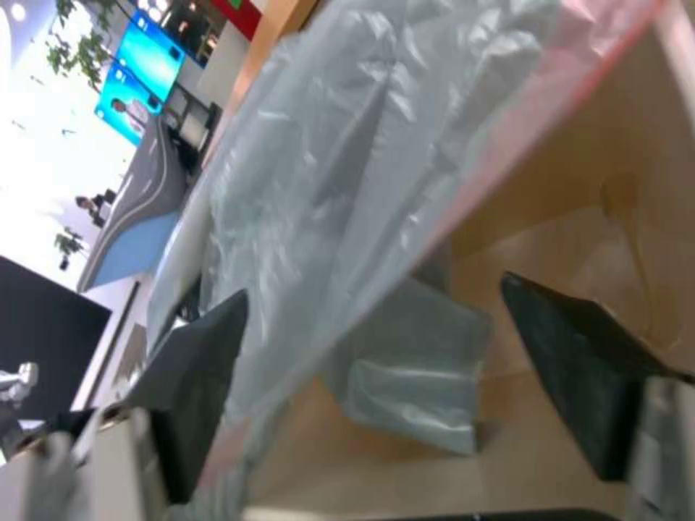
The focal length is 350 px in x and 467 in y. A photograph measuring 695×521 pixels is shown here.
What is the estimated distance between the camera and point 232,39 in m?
1.000
